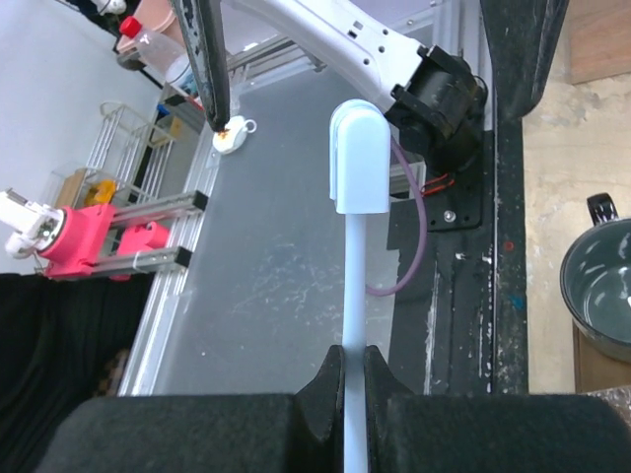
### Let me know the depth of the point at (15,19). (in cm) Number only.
234

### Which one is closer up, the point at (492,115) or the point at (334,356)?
point at (334,356)

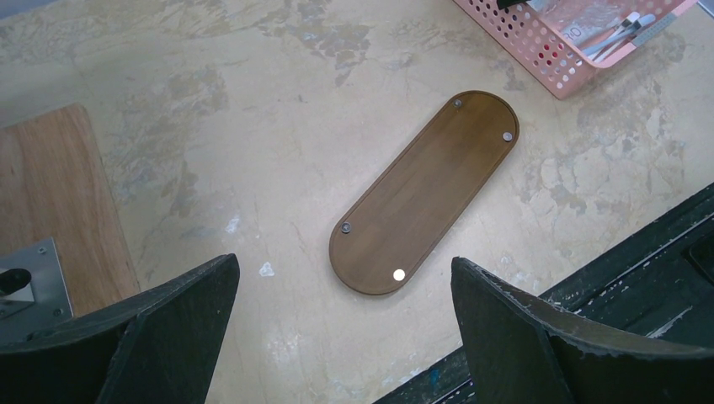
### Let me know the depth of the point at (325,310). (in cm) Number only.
40

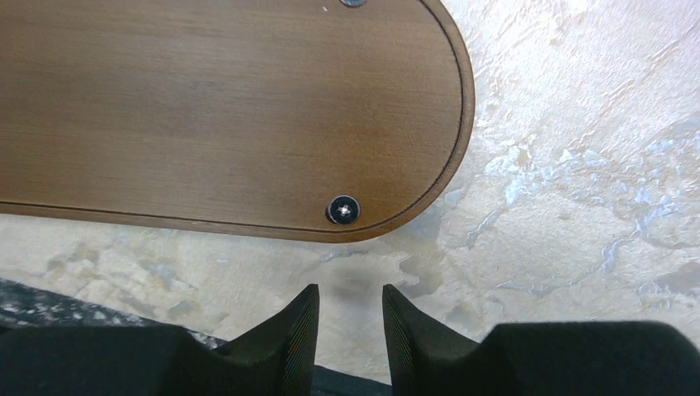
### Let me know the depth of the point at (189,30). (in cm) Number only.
12

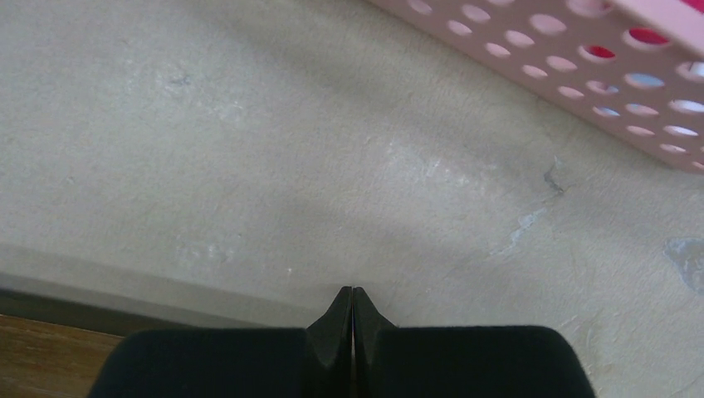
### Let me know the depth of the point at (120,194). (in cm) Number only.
15

